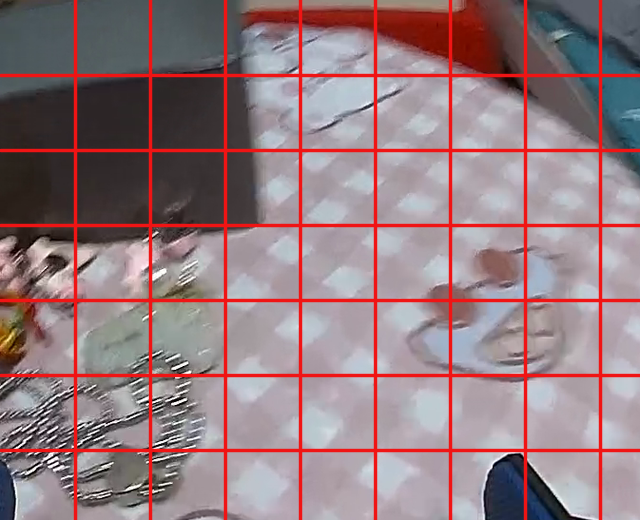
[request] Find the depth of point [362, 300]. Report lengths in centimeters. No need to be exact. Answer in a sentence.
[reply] The camera is 19 centimetres from point [362, 300].
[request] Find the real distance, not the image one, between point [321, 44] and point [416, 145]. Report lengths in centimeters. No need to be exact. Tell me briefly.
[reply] 10 centimetres
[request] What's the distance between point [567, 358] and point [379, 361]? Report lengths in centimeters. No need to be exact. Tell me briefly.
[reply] roughly 6 centimetres
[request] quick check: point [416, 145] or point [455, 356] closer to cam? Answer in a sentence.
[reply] That's point [455, 356].
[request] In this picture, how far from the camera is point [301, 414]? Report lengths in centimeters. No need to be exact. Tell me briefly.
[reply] About 16 centimetres from the camera.
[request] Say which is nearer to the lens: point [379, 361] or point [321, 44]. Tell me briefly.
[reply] Point [379, 361], by the look of it.
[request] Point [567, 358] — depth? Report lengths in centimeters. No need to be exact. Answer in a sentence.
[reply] It's 18 centimetres away.
